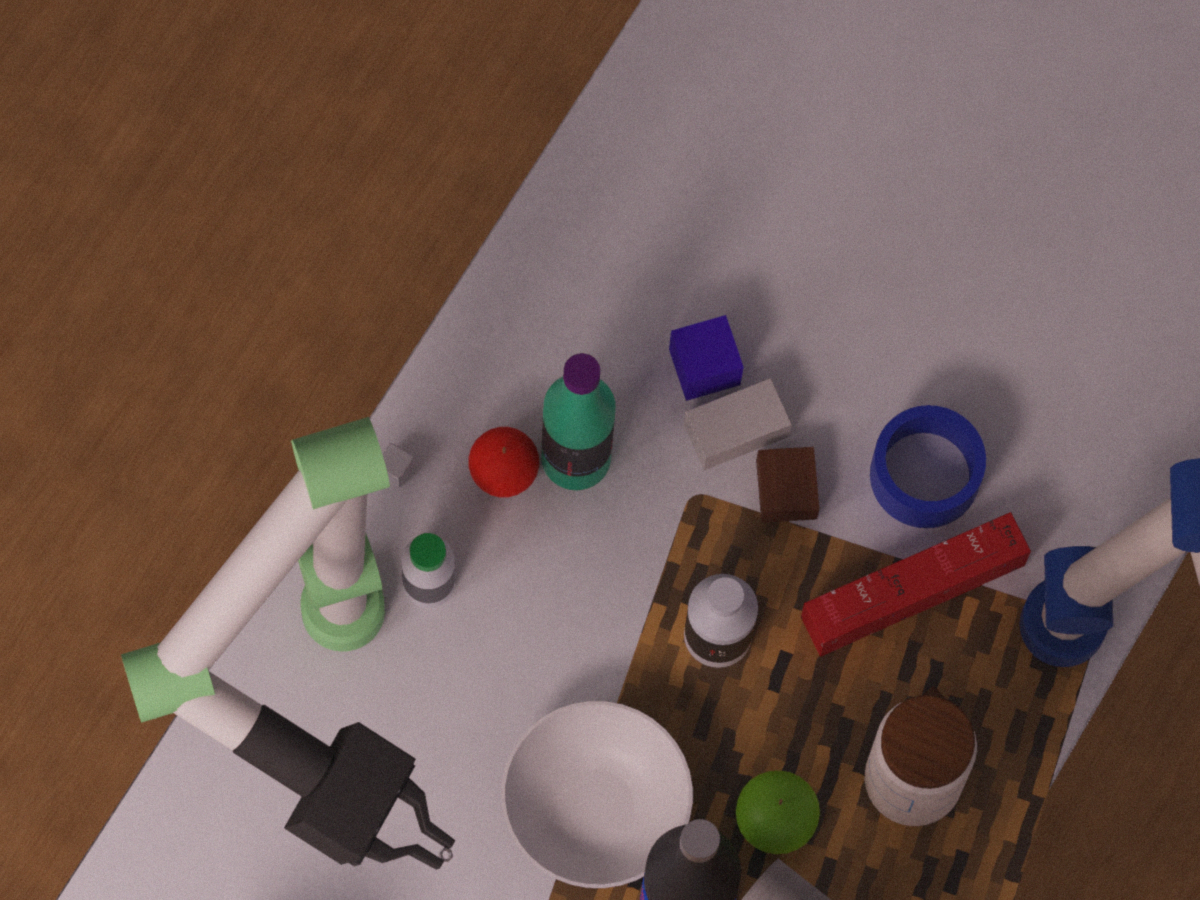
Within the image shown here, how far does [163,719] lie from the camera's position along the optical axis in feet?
15.231

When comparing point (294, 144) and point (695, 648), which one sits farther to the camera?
point (294, 144)

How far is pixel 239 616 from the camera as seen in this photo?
331.8 centimetres

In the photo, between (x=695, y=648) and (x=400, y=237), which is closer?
(x=695, y=648)

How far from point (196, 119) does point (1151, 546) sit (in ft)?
5.292

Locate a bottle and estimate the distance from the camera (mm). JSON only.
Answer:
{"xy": [428, 570], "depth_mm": 3741}

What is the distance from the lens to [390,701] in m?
3.799

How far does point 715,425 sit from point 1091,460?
1.074 feet

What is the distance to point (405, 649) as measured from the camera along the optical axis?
3.813 m

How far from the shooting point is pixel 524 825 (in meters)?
3.745

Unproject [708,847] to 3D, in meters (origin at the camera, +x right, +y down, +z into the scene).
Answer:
(0.083, 0.305, 3.460)

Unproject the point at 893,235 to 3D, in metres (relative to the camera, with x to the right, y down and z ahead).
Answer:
(0.256, -0.187, 3.938)

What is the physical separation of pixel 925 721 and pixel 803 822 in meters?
0.142

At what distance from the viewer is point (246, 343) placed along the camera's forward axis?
4769 mm

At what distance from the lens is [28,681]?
4651mm

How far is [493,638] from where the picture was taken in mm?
3818

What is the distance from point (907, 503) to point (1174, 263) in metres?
0.341

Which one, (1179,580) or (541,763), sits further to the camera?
(1179,580)
